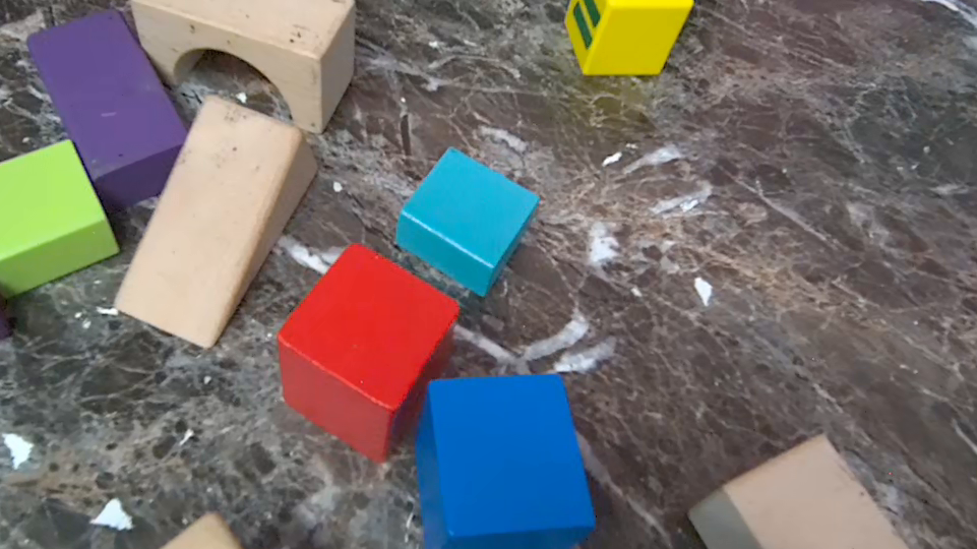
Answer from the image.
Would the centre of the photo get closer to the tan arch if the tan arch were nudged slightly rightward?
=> yes
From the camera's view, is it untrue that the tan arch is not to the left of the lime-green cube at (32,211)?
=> no
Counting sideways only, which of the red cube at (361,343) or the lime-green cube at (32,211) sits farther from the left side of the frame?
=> the red cube
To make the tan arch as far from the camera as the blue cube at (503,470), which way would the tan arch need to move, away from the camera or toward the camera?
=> toward the camera
